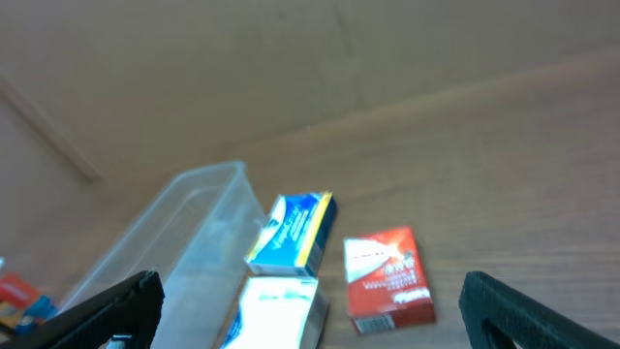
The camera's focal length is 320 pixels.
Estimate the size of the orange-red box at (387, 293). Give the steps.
Actual size: about 8.8 cm
Opposite edges: (377, 233), (394, 327)
Size in the image = sqrt((394 - 377)^2 + (327 - 233)^2) = 96 px
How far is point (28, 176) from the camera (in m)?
0.851
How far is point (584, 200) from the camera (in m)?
0.299
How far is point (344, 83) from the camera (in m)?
0.618
